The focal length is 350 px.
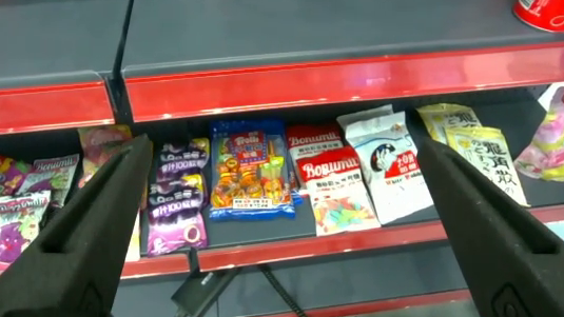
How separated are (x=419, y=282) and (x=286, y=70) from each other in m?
0.891

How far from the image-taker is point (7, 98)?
28.8 centimetres

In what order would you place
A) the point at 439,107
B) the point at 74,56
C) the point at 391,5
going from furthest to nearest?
the point at 439,107 > the point at 391,5 > the point at 74,56

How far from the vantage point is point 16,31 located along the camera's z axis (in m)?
0.334

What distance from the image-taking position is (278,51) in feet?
1.024

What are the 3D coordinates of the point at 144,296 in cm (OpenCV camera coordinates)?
(-37.4, 37.8, 90.3)

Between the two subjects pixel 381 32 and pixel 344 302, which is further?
pixel 344 302

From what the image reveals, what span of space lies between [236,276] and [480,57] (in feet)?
2.722

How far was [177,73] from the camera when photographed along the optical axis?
11.75 inches

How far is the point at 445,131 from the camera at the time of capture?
2.563 feet

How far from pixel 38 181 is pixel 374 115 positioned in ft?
2.368

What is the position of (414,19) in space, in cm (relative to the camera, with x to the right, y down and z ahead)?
(13.1, -13.8, 35.1)

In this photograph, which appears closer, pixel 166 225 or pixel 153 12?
pixel 153 12

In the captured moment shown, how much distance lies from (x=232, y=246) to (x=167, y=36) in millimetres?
407

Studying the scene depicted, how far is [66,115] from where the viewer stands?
300 mm

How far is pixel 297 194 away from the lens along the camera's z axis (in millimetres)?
673

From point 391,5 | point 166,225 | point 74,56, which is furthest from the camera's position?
point 166,225

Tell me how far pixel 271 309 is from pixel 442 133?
2.045 ft

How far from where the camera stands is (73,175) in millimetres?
682

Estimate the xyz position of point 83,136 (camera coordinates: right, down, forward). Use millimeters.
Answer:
(-424, -47, 706)

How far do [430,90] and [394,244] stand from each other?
1.402 ft

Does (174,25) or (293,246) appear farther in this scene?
(293,246)

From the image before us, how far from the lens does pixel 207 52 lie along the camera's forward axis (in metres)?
0.310
